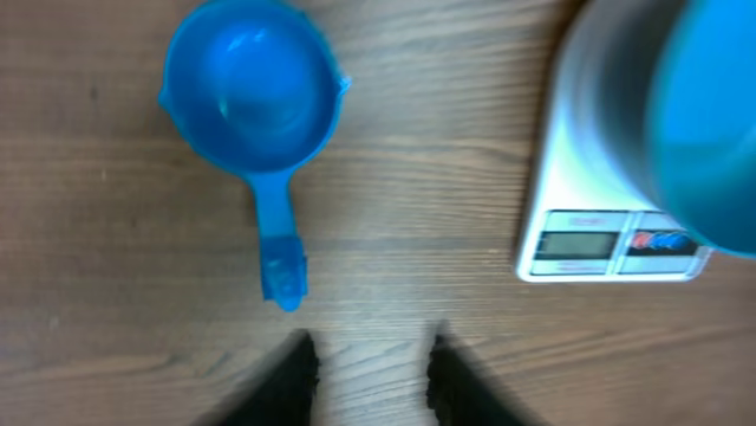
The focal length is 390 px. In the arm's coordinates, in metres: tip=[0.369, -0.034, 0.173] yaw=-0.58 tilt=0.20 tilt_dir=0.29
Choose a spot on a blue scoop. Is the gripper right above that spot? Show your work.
Blue scoop: at (255, 86)
Where the gripper would land: (343, 186)
Error right in the image: about -0.054 m
Error up in the image: about 0.064 m
Image right, in the arm's axes = (cos(yaw), sin(yaw)) = (cos(-0.58), sin(-0.58)) = (0.836, -0.548)
Image up, in the arm's axes = (-sin(yaw), cos(yaw)) = (0.548, 0.836)
Move = error right * image right + error up * image up = -0.054 * (0.836, -0.548) + 0.064 * (0.548, 0.836) = (-0.010, 0.083) m
Target = tip + move = (0.369, -0.034) + (-0.010, 0.083) = (0.359, 0.049) m
Distance to move = sqrt((-0.010)^2 + 0.083^2) = 0.084 m
Lined up (within 0.02 m)? 0.084 >= 0.02, so no
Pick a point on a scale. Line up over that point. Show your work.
Scale: at (599, 236)
Where the gripper would land: (343, 186)
Error right in the image: about 0.186 m
Error up in the image: about -0.036 m
Image right, in the arm's axes = (cos(yaw), sin(yaw)) = (cos(-0.58), sin(-0.58)) = (0.836, -0.548)
Image up, in the arm's axes = (-sin(yaw), cos(yaw)) = (0.548, 0.836)
Move = error right * image right + error up * image up = 0.186 * (0.836, -0.548) + (-0.036) * (0.548, 0.836) = (0.136, -0.132) m
Target = tip + move = (0.369, -0.034) + (0.136, -0.132) = (0.505, -0.166) m
Distance to move = sqrt(0.136^2 + (-0.132)^2) = 0.190 m
Already lined up (within 0.02 m)? 0.190 >= 0.02, so no
